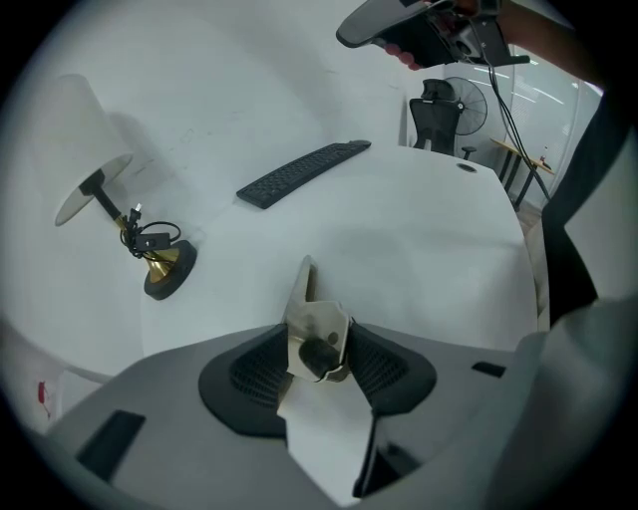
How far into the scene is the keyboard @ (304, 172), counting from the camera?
0.355 m
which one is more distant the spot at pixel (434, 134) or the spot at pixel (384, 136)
the spot at pixel (434, 134)
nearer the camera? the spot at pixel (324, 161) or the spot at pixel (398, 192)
the spot at pixel (398, 192)
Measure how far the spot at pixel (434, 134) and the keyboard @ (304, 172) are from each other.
1.572 m
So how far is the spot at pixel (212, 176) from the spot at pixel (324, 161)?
0.297 m
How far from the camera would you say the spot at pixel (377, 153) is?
0.439 m
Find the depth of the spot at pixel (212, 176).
0.295 m
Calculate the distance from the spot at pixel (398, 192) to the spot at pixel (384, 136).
0.914 m
